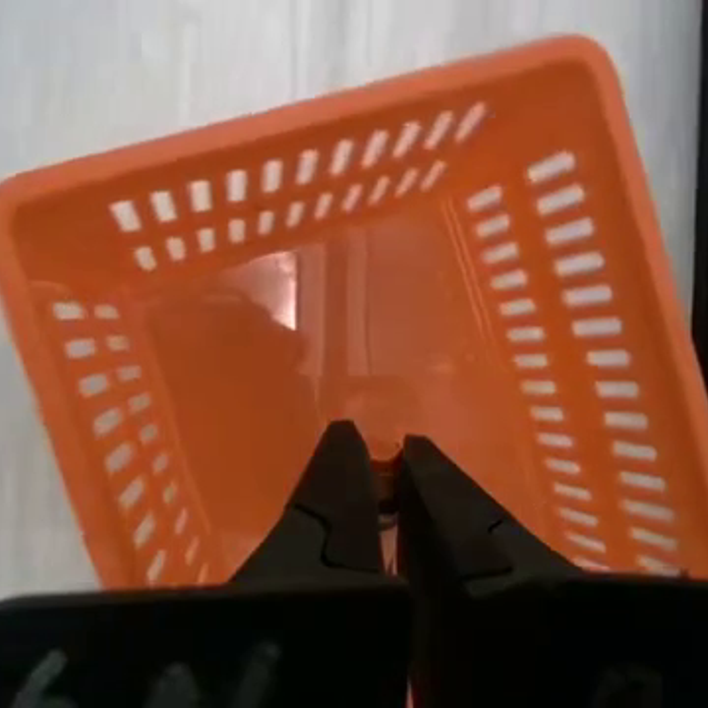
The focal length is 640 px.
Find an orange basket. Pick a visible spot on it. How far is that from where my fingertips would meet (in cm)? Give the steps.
Where the fingertips would meet: pixel (379, 466), depth ≈ 10.9 cm
Orange basket: pixel (368, 256), depth ≈ 15.7 cm
Ahead = object depth - fingertip depth = 15.7 - 10.9 = 4.8 cm
Right of the fingertips ≈ 0.2 cm
Down from the fingertips ≈ -4.3 cm
Distance = sqrt(ahead^2 + right^2 + down^2) = sqrt(4.8^2 + 0.2^2 + (-4.3)^2) = 6.4 cm
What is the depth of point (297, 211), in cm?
13.7
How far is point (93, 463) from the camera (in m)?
0.103
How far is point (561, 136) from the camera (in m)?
0.120
